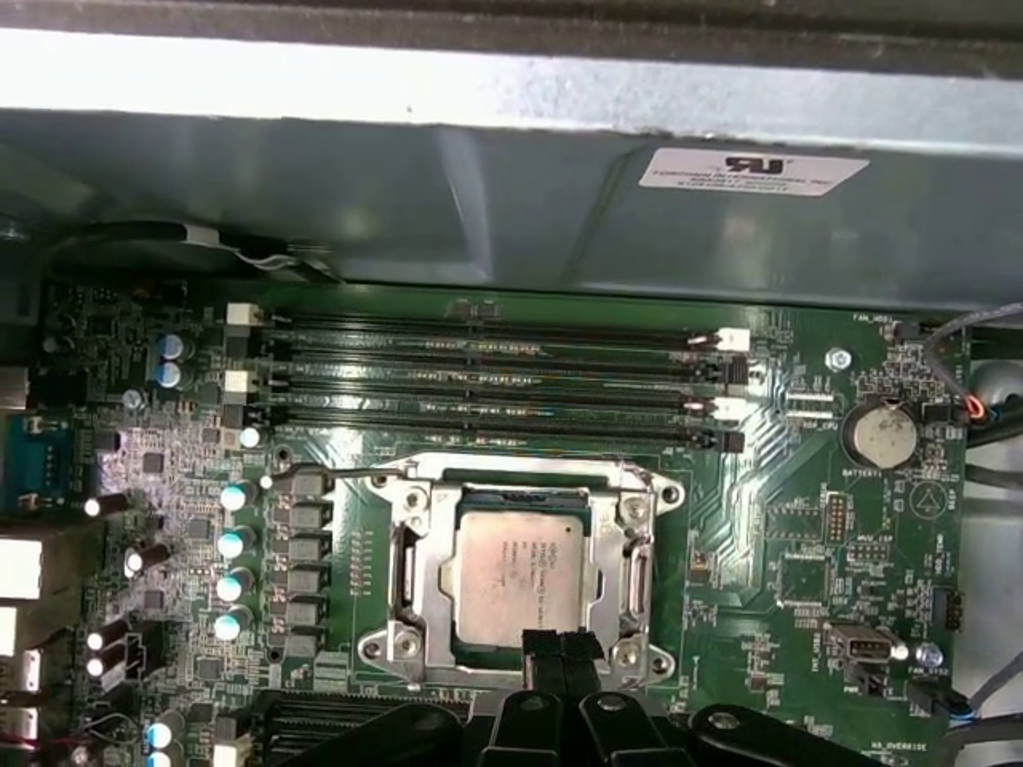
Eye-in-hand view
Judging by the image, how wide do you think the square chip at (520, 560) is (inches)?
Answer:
1.5
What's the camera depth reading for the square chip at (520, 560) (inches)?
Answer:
7.8
